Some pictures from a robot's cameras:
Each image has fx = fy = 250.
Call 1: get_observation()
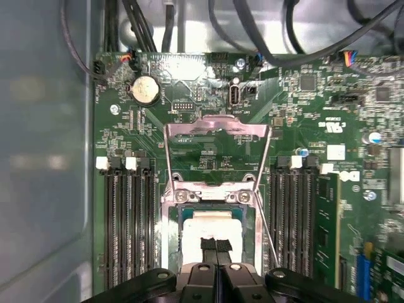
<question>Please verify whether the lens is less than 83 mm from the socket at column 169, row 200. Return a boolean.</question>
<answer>False</answer>
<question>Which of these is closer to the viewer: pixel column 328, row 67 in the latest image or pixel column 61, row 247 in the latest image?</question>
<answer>pixel column 61, row 247 in the latest image</answer>
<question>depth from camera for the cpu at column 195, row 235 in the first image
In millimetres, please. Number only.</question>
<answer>180</answer>
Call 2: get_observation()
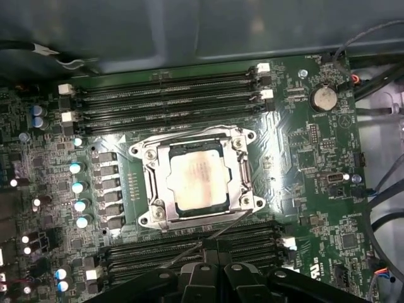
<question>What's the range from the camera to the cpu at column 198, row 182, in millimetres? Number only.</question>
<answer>196</answer>
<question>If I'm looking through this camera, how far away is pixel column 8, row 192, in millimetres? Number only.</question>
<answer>180</answer>
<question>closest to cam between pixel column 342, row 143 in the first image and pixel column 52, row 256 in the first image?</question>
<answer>pixel column 52, row 256 in the first image</answer>
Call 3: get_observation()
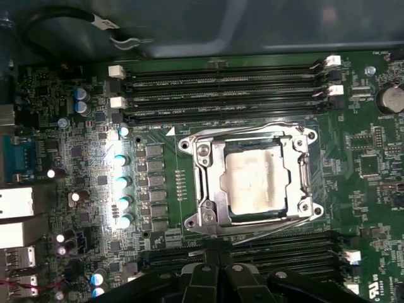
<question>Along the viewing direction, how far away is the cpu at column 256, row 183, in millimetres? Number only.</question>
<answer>175</answer>
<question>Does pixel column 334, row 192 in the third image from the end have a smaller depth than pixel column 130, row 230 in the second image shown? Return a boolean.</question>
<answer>True</answer>
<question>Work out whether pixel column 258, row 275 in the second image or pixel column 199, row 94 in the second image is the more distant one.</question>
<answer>pixel column 199, row 94 in the second image</answer>
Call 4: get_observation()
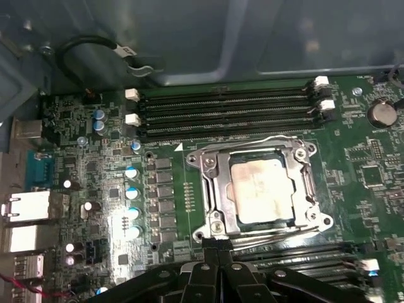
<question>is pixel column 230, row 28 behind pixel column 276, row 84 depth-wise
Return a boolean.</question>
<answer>False</answer>
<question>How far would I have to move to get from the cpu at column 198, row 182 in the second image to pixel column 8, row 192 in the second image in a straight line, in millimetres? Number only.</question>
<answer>140</answer>
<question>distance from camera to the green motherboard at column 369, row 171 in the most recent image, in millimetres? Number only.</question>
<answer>197</answer>
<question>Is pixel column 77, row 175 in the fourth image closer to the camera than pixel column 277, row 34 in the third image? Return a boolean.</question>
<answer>False</answer>
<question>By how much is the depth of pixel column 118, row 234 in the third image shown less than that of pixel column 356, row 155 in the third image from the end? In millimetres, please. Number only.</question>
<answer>38</answer>
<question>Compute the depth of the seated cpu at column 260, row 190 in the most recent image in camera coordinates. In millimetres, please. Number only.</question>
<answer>180</answer>
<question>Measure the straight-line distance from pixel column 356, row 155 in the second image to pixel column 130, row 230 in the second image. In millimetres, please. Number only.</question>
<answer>200</answer>
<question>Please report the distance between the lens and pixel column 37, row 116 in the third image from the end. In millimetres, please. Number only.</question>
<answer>189</answer>
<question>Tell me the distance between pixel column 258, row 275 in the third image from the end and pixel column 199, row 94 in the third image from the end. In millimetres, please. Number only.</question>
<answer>141</answer>
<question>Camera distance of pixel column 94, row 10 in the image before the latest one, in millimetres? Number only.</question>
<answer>127</answer>
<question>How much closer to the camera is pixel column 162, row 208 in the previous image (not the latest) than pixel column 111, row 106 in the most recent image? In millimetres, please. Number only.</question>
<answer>30</answer>
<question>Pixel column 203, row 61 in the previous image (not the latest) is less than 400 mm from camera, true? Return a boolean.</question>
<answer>True</answer>
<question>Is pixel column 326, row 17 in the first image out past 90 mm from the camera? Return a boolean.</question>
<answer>True</answer>
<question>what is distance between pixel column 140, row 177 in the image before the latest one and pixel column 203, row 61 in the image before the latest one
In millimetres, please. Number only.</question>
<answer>95</answer>
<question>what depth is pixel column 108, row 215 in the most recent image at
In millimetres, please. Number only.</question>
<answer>179</answer>
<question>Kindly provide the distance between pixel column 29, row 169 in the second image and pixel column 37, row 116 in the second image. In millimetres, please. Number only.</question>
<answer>42</answer>
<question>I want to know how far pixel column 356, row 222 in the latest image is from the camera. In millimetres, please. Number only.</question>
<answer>187</answer>
